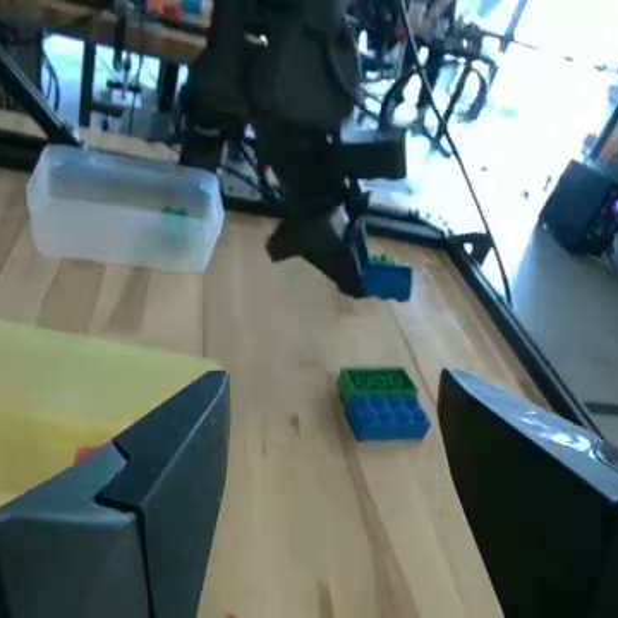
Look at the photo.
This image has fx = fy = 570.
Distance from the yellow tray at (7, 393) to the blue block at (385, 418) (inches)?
They're about 10.9 in apart.
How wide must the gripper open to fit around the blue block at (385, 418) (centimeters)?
Around 3.5 cm across.
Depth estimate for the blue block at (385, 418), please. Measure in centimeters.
Around 45.1 cm.
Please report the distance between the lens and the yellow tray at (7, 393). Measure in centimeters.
The yellow tray at (7, 393) sits about 38.0 cm away.
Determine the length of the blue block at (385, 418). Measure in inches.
Around 2.6 in, longest side.
